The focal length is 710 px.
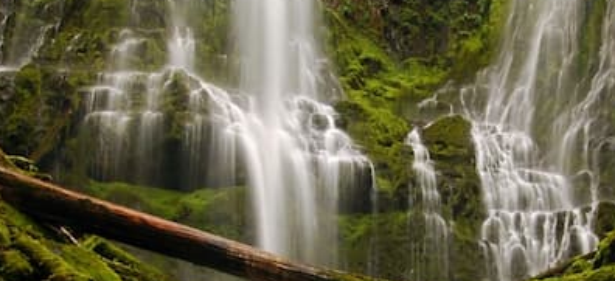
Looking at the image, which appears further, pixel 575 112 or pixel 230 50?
pixel 230 50

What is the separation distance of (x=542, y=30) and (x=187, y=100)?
1175 cm

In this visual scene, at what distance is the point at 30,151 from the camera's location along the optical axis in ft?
59.4

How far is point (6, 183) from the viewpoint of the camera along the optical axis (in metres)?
9.89

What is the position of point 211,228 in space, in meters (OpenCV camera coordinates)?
(-2.27, 2.14, 17.36)

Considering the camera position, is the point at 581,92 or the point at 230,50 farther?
the point at 230,50

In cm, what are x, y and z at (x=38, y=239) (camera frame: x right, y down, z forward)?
(-342, 128, 945)

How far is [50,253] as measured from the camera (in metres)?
8.99

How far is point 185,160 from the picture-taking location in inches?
718

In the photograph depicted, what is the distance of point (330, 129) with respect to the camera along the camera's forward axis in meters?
21.1

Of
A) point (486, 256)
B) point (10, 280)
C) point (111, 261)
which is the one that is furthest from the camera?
point (486, 256)

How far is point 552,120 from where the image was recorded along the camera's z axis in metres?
20.5

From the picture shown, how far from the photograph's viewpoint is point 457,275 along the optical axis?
55.7 ft

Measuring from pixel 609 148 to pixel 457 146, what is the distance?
4.29m

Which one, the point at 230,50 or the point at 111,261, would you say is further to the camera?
the point at 230,50

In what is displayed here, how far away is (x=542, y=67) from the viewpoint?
869 inches

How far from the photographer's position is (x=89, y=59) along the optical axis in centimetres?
2193

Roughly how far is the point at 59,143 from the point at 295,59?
961 centimetres

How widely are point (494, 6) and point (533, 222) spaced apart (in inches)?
481

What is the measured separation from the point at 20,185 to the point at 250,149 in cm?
924

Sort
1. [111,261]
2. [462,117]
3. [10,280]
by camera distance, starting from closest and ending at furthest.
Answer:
1. [10,280]
2. [111,261]
3. [462,117]

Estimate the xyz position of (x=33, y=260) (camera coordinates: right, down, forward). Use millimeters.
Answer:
(-3246, 1437, 8818)

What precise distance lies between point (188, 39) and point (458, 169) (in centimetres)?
1013
